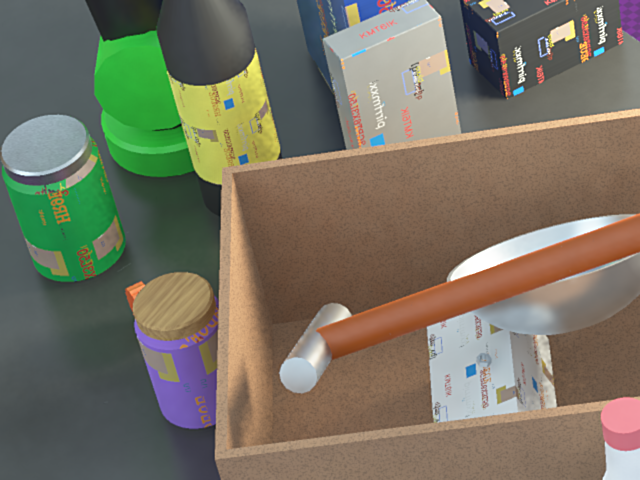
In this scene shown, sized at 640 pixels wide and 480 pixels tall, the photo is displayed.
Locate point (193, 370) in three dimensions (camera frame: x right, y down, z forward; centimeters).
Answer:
(-9.7, 10.0, 177.9)

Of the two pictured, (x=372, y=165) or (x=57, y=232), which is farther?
(x=57, y=232)

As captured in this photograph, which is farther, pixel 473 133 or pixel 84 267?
pixel 84 267

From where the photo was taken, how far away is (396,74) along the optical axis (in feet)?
6.120

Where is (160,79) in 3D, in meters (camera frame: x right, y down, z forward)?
(-0.137, -0.138, 1.992)

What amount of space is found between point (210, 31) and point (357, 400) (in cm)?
32.1

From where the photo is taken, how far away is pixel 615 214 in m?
1.819

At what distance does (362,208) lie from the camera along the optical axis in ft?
5.943

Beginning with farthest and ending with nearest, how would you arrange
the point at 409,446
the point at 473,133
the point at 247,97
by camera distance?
1. the point at 247,97
2. the point at 473,133
3. the point at 409,446

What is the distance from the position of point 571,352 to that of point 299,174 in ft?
0.837

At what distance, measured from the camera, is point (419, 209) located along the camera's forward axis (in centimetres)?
181.3

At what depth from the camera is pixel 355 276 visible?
1.861 metres

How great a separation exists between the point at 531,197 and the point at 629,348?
0.140m

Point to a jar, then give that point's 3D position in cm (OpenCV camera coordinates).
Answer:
[62,198], at (-21.2, -3.4, 190.9)

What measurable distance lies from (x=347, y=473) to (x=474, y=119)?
21.44 inches

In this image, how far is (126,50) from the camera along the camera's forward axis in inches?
77.61

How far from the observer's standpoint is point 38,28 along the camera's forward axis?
225.4 centimetres

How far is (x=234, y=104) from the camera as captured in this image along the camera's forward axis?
75.52 inches
